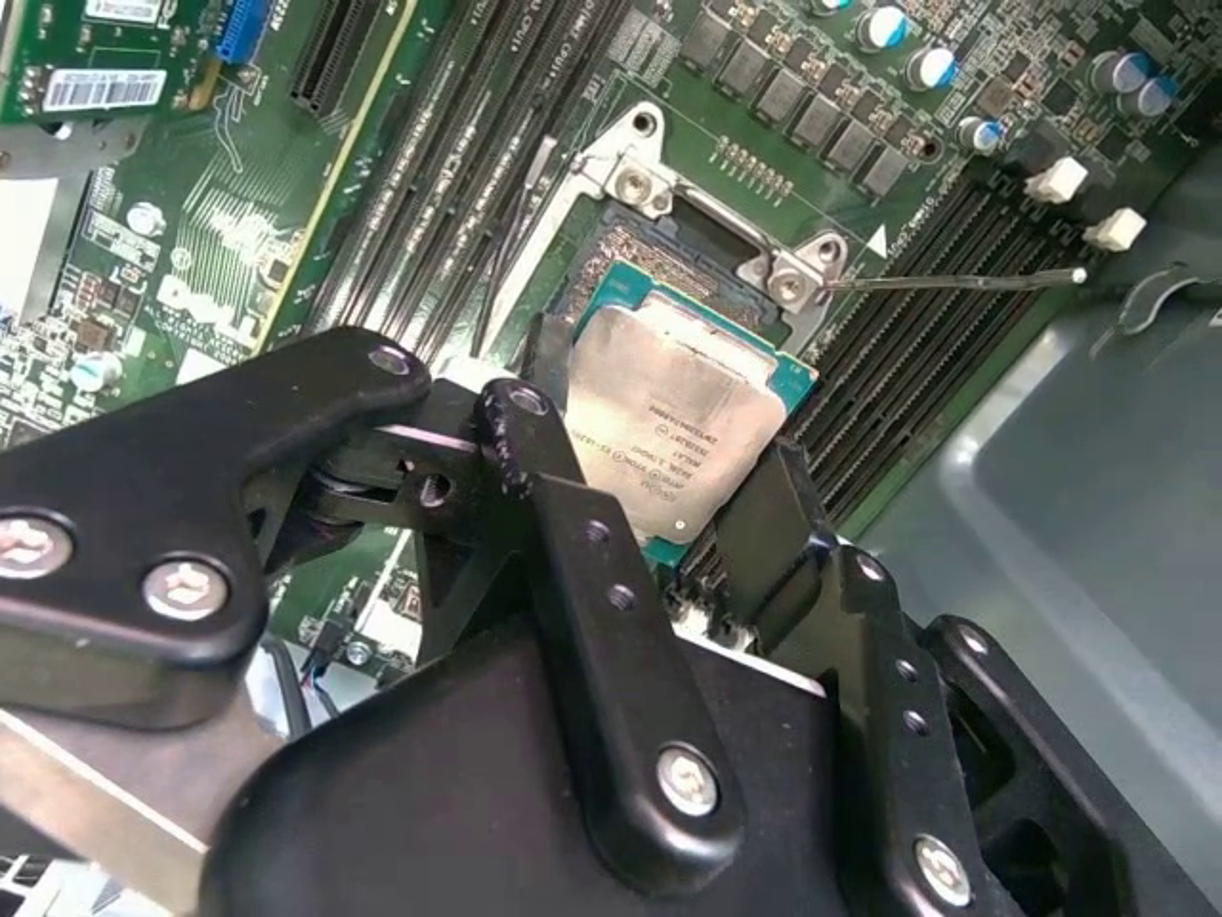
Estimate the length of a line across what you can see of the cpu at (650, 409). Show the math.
Actual span ≈ 4.4 cm
Opposite edges: (568, 354), (747, 474)
Apparent span = √((747 − 568)² + (474 − 354)²) = 216 px
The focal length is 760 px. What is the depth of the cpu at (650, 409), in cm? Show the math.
Depth = focal length × actual span ÷ apparent span = 760 × 4.4 ÷ 216 = 15.5 cm
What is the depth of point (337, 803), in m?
0.055
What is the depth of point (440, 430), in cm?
10.6
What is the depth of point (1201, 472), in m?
0.149
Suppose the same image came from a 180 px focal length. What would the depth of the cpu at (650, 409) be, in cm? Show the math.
Depth = focal length × actual span ÷ apparent span = 180 × 4.4 ÷ 216 = 3.7 cm
